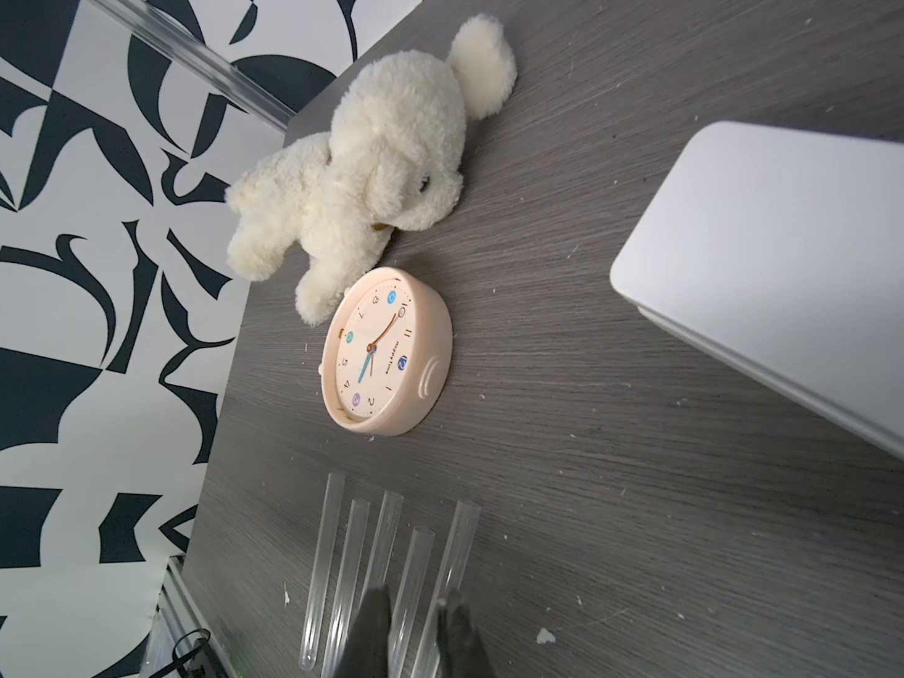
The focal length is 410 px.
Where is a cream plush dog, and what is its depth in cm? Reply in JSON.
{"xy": [371, 178], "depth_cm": 27.7}
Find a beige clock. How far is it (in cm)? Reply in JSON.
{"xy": [387, 345], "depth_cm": 30.5}
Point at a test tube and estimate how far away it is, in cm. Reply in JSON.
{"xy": [334, 497], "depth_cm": 36.8}
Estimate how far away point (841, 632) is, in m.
0.14
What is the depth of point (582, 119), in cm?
26.5
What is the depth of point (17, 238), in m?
0.53
